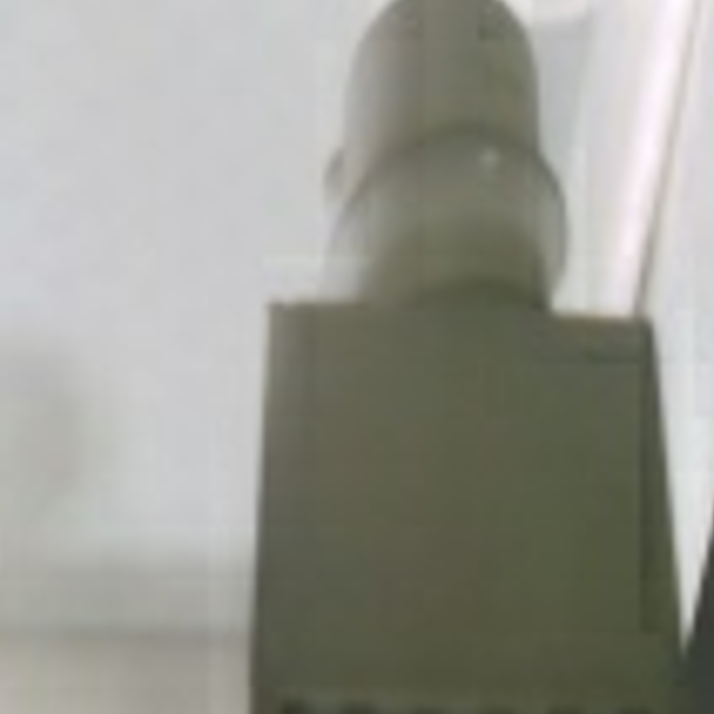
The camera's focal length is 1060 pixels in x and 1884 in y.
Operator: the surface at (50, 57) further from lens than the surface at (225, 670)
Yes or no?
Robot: No.
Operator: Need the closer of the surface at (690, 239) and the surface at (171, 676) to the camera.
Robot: The surface at (690, 239).
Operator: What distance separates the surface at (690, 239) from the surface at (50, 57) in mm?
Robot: About 120 mm.
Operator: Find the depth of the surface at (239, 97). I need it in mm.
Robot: About 204 mm.
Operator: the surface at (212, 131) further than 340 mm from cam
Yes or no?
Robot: No.
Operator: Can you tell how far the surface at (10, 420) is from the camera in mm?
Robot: About 225 mm.
